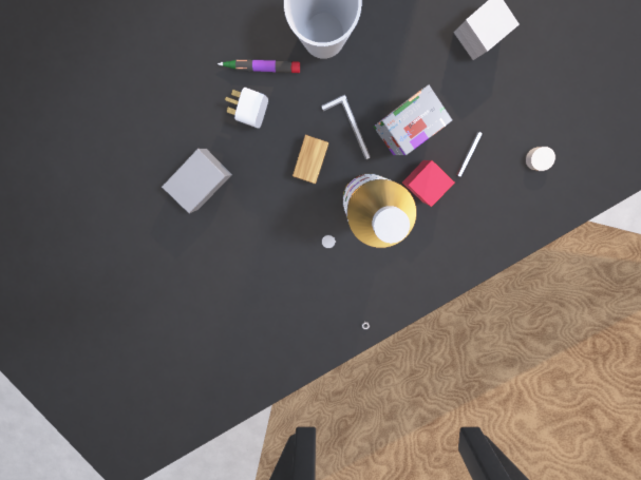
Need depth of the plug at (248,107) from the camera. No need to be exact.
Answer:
The camera is 17 inches from the plug at (248,107).
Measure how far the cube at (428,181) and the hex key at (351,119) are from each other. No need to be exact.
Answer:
5 inches or so.
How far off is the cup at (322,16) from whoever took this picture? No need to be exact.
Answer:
Approximately 17 inches.
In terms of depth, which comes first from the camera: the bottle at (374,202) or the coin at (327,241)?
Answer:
Should be the bottle.
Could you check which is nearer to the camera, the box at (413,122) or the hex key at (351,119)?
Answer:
The box is nearer the lens.
